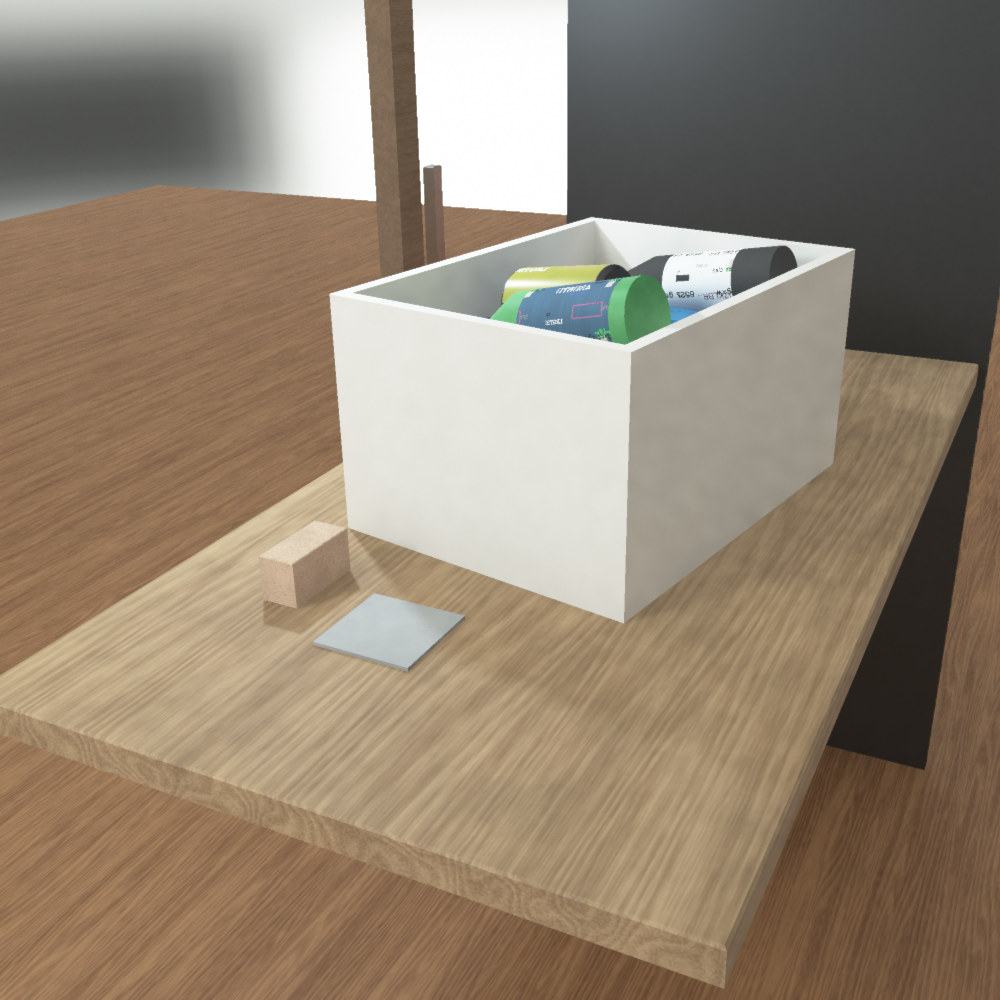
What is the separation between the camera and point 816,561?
39.76 inches

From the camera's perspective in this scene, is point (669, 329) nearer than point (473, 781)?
No

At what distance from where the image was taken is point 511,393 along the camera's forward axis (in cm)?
91.2

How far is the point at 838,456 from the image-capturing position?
4.017 feet

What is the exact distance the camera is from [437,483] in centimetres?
99.7

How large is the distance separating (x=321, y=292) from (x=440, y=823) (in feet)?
12.890

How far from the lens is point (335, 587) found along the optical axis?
98.4cm

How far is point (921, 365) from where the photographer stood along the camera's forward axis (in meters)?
1.496

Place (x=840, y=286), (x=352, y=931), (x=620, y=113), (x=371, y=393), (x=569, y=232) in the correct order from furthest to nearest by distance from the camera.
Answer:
(x=620, y=113) > (x=352, y=931) > (x=569, y=232) > (x=840, y=286) > (x=371, y=393)

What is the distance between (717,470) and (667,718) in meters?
0.265

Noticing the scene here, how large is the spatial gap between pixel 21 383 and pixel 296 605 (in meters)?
2.898

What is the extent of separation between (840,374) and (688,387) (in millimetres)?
318

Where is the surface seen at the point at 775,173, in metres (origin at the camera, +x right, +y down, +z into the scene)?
(0.356, -0.422, 1.521)

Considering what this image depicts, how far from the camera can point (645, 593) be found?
0.938m

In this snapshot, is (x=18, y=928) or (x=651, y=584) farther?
(x=18, y=928)

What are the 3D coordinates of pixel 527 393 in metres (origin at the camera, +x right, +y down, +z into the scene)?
(0.021, -0.082, 0.902)

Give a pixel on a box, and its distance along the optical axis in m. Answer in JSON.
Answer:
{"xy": [304, 564], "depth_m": 0.949}

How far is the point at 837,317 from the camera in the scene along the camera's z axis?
1.123m
